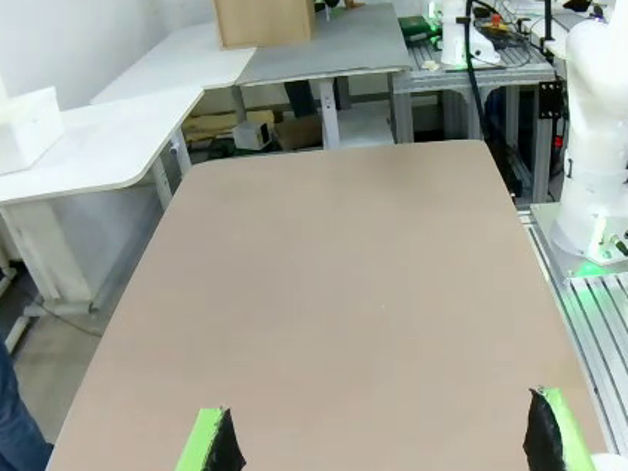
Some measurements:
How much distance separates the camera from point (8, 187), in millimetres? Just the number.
1228
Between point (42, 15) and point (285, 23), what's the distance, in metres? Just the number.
1.055
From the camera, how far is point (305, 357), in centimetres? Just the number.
62.3
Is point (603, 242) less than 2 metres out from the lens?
Yes.
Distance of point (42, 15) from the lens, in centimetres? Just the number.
193.8
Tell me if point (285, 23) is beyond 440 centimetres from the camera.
No.
